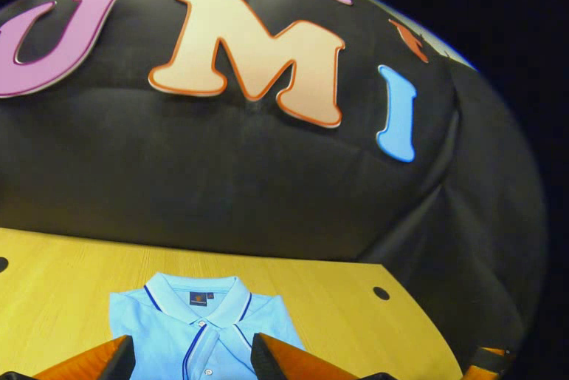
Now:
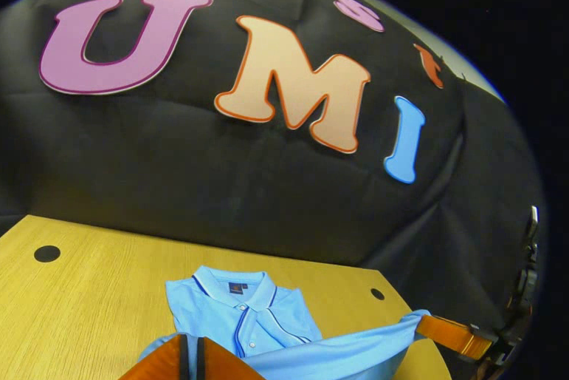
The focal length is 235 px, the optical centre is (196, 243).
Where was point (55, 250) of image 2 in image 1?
[4, 262]
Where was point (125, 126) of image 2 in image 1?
[59, 122]
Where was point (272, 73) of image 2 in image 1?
[219, 41]
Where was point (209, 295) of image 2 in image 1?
[161, 309]
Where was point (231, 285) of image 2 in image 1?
[193, 295]
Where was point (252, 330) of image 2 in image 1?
[211, 353]
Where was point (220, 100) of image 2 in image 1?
[155, 76]
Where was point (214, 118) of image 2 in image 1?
[154, 99]
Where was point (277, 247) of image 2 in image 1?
[255, 245]
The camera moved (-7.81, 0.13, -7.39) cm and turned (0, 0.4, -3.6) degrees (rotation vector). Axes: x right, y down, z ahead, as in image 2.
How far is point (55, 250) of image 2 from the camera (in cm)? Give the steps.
In image 1: (4, 262)
Lens distortion: too large to triangulate
Depth by eye: about 39.4 cm
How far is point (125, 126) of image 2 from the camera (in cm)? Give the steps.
In image 1: (59, 122)
Lens distortion: too large to triangulate
Depth by eye: about 34.6 cm
